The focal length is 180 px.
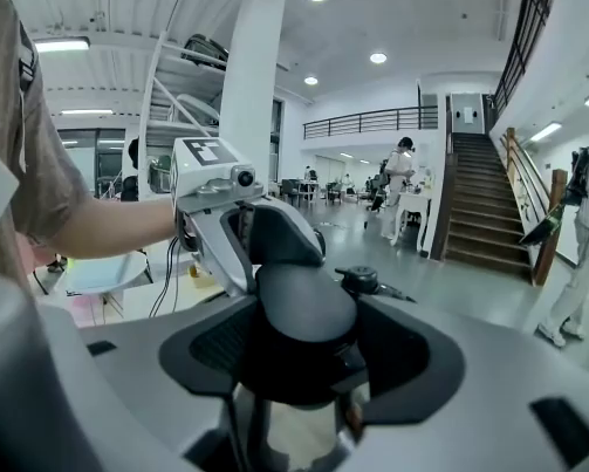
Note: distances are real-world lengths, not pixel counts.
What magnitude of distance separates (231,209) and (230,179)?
0.036 metres

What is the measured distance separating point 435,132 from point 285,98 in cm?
556.7

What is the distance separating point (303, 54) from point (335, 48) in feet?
3.512

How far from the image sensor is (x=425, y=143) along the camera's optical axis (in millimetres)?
4110

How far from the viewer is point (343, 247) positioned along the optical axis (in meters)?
2.284

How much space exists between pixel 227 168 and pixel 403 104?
7.089 meters

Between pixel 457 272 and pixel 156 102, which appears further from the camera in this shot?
pixel 457 272

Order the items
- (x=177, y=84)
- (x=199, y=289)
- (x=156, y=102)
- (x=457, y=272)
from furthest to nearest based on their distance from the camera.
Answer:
(x=457, y=272), (x=156, y=102), (x=177, y=84), (x=199, y=289)

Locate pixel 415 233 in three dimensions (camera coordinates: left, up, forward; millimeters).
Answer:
(-2159, -15, 2781)

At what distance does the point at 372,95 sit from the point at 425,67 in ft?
7.024

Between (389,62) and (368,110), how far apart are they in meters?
1.872

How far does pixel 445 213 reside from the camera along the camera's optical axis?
63.95 inches

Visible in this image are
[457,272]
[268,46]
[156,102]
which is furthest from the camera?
[457,272]

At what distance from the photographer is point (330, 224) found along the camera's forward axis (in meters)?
3.351

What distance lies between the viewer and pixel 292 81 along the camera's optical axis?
5270mm

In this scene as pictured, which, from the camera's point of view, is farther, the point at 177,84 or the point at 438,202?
the point at 438,202

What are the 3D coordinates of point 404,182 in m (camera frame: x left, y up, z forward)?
(-1.639, 0.766, 2.251)

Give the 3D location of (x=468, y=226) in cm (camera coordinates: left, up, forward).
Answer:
(-246.1, 3.9, 184.8)

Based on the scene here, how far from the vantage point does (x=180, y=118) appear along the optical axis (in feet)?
2.870

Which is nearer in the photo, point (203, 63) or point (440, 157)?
point (203, 63)

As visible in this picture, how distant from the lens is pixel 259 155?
0.965 m

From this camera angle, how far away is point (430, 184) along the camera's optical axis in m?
2.052

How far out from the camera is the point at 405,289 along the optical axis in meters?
1.367
